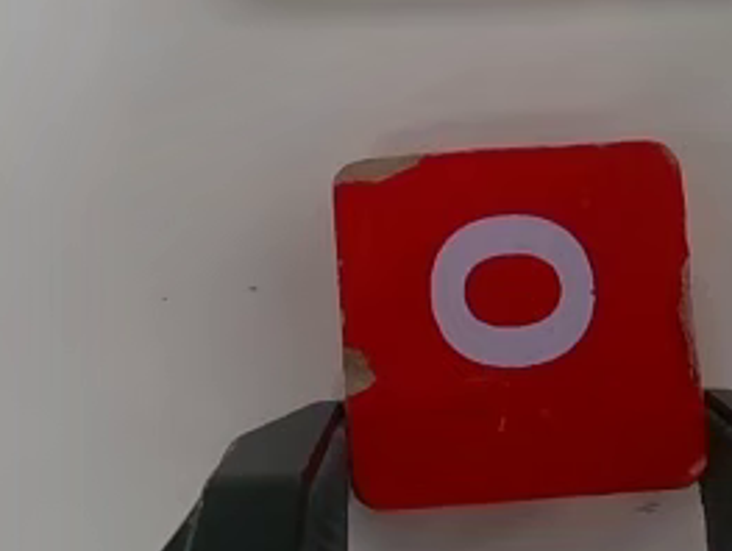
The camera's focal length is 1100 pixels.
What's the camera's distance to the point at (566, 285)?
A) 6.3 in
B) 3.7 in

B

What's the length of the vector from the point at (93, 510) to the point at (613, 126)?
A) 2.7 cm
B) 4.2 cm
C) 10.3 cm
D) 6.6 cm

D

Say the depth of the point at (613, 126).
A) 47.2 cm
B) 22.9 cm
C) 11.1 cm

C

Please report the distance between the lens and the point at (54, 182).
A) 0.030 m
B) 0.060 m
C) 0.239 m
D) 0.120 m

D

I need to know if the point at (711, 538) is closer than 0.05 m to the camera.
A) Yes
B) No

B

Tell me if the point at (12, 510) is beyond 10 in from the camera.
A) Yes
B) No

B

